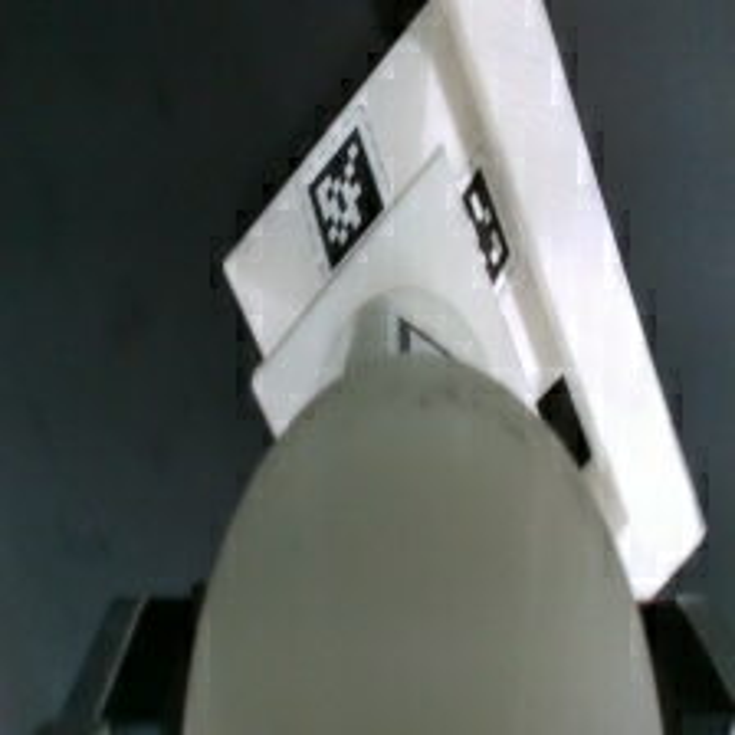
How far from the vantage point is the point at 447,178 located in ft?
0.40

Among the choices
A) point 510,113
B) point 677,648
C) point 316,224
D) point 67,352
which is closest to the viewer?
point 677,648

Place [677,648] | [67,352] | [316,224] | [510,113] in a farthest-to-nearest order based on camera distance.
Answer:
[67,352], [316,224], [510,113], [677,648]

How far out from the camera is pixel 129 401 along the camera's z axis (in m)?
0.20

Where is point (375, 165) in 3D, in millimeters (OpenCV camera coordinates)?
(1, -35, 164)

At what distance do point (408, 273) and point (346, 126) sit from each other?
58 millimetres

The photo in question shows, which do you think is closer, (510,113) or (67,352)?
(510,113)

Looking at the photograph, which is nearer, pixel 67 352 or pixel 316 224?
pixel 316 224

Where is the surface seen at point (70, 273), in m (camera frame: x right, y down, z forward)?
(-0.108, -0.018, 0.186)

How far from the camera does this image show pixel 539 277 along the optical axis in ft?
0.54

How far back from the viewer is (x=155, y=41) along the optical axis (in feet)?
0.57

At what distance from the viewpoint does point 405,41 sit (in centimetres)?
16.5

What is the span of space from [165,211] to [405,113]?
87 millimetres

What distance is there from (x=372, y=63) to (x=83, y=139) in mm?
100

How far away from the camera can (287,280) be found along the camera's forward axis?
173mm

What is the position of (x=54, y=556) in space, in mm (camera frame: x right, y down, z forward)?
(-125, 43, 205)

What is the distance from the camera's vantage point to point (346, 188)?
16.7 cm

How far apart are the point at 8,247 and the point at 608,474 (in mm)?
215

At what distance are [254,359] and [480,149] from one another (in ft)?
0.30

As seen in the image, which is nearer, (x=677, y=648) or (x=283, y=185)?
(x=677, y=648)

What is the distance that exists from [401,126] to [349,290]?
53 millimetres

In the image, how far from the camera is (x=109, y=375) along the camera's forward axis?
7.59 inches

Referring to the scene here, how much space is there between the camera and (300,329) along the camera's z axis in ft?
0.42
